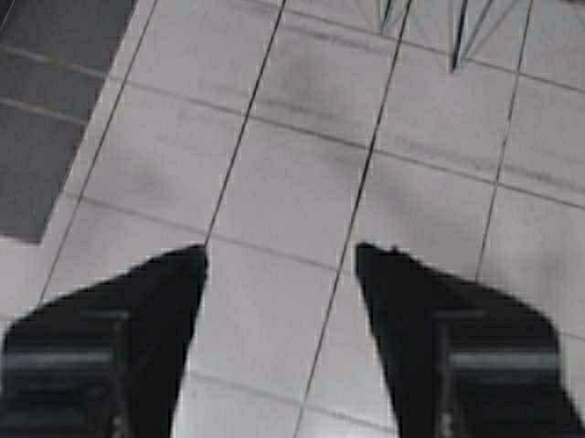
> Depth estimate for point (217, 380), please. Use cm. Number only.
122
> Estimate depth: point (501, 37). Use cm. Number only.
140
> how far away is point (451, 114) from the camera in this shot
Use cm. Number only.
136
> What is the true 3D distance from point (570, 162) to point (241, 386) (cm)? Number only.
87
